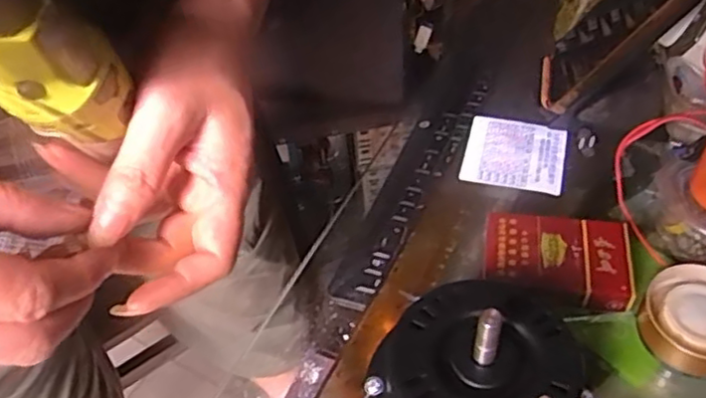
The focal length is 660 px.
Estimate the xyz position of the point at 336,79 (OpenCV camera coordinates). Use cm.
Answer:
(-2.4, -18.4, 102.5)

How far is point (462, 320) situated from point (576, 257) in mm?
121

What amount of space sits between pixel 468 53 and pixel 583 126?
0.283 m

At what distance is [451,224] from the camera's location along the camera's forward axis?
449 mm

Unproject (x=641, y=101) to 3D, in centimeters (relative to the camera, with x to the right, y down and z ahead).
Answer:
(22.3, -7.5, 49.6)

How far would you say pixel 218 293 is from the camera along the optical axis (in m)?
0.685

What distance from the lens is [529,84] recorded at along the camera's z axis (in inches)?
30.93

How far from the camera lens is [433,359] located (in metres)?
0.292

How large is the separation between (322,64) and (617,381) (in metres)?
0.745

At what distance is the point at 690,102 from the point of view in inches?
17.30

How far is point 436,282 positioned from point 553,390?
0.507 ft

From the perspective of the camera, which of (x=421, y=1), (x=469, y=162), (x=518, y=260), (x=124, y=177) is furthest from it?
(x=421, y=1)

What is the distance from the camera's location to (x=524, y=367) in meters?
0.288

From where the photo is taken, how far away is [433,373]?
0.288 metres

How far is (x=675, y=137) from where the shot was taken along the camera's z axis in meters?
0.461

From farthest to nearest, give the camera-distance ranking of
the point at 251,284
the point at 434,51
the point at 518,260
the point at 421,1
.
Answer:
the point at 434,51, the point at 421,1, the point at 251,284, the point at 518,260

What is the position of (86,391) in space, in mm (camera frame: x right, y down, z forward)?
(-267, 193, 671)

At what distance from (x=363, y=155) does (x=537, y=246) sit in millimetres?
780

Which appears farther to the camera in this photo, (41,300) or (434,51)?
(434,51)

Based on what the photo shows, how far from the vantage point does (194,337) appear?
81.5 cm

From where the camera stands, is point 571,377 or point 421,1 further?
point 421,1

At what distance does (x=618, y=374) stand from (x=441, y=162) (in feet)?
0.955

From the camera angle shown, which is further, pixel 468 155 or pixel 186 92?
pixel 468 155
